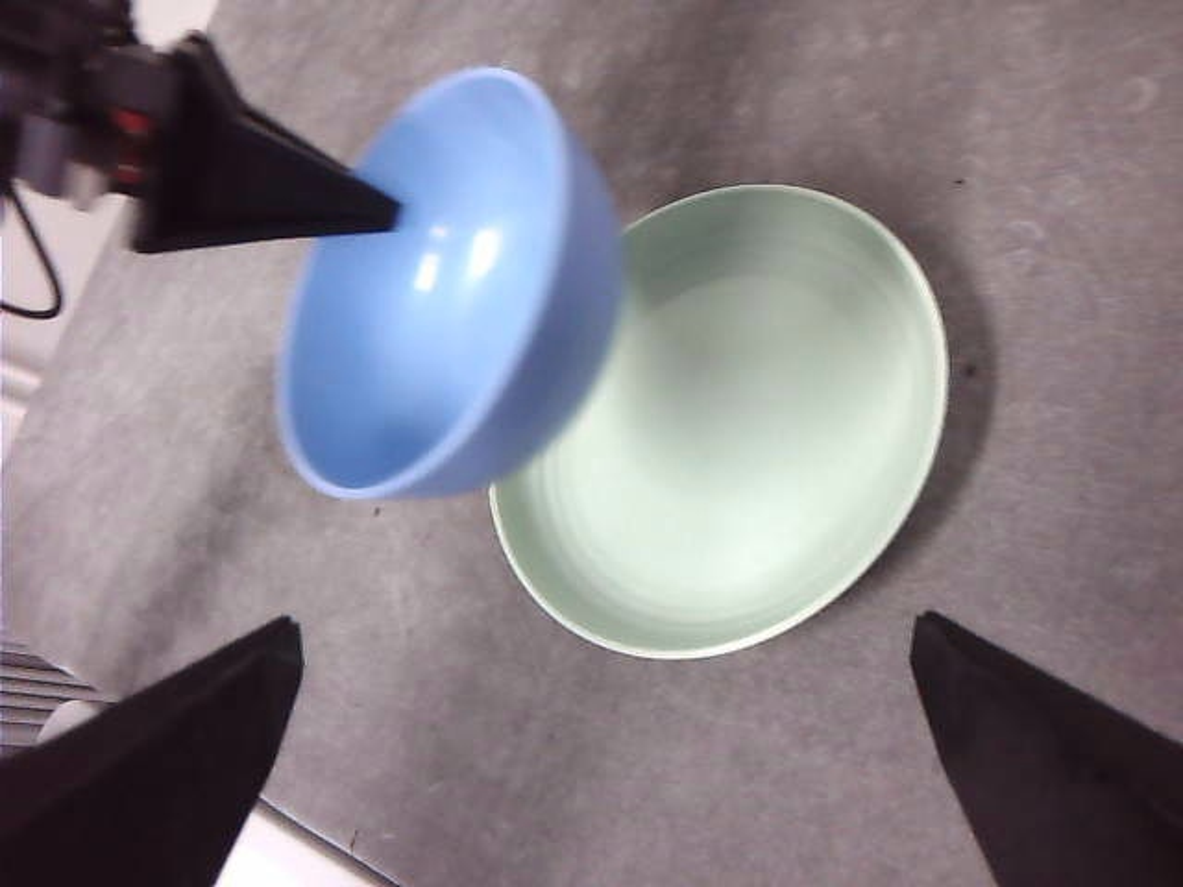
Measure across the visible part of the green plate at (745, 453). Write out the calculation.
Actual size ~ 18.8 cm
Edge pixels: (622, 650), (853, 208)
Size in pixels = sqrt((853 - 622)**2 + (650 - 208)**2) = 499 px
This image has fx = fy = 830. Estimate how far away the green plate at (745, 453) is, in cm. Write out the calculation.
Distance = focal length * actual size / size in pixels = 830 * 18.8 / 499 = 31.3 cm
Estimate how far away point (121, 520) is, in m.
0.579
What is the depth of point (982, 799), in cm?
10.3
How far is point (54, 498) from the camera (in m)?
0.643
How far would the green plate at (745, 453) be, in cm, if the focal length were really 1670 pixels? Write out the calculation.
Distance = focal length * actual size / size in pixels = 1670 * 18.8 / 499 = 62.9 cm
